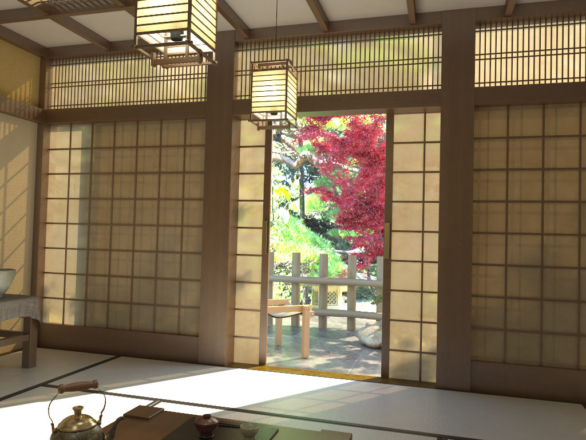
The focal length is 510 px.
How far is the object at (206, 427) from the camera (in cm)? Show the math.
Edges: (194, 423), (219, 423)
Real span ~ 9.9 cm
Span in pixels = 219 - 194 = 25 px
Depth = focal length * real span / span in pixels = 510 * 9.9 / 25 = 202.0 cm
